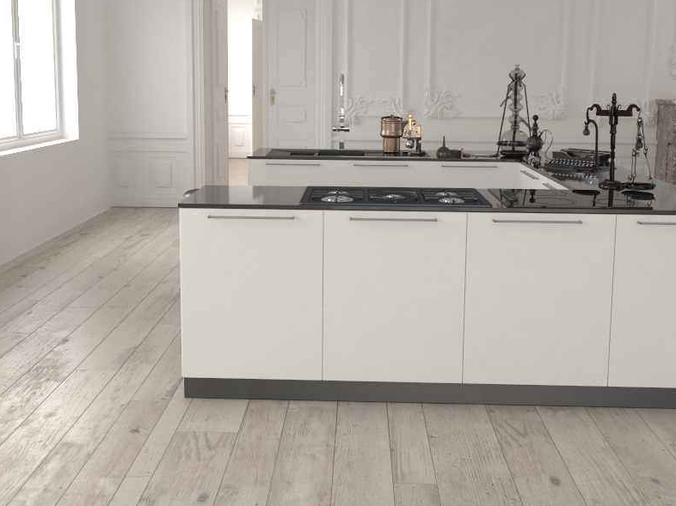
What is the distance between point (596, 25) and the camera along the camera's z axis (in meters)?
7.76

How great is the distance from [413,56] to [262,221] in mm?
5140

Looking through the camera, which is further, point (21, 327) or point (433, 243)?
point (21, 327)

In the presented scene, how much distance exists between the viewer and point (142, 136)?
816cm

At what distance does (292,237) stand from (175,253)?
316cm

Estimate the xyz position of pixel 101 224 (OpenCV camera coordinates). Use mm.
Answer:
(-2293, -278, 7389)

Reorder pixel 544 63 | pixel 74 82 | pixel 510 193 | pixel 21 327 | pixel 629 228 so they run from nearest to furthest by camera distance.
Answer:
pixel 629 228
pixel 510 193
pixel 21 327
pixel 74 82
pixel 544 63

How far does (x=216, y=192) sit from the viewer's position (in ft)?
11.8

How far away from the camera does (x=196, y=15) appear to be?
787 centimetres

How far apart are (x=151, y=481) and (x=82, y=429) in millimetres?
549

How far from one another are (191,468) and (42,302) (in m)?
2.43

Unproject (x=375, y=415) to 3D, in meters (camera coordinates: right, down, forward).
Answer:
(0.16, 0.69, 3.35)

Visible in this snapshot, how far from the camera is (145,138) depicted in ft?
26.8

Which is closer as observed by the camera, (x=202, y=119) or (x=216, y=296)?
(x=216, y=296)

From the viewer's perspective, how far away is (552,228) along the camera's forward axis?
3268mm

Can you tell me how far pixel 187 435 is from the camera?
315 centimetres

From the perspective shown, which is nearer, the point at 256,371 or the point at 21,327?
the point at 256,371

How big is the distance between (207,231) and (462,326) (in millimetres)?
1184

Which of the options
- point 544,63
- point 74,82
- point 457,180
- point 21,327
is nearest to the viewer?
point 21,327

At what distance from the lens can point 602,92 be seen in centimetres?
795

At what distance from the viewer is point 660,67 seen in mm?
7871

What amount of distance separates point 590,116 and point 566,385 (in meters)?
5.24

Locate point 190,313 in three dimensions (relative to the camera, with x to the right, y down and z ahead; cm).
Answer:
(-65, 27, 340)
